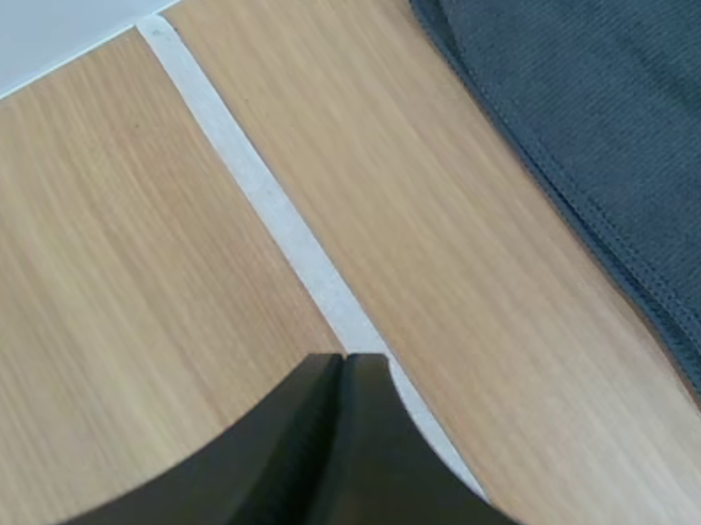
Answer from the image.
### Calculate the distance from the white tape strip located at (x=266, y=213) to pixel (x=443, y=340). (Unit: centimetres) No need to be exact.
7 centimetres

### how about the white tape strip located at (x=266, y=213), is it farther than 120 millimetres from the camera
Yes

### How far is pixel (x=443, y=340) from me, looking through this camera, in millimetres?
230 millimetres

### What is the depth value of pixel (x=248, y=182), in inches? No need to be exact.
10 inches

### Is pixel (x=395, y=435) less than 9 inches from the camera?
Yes

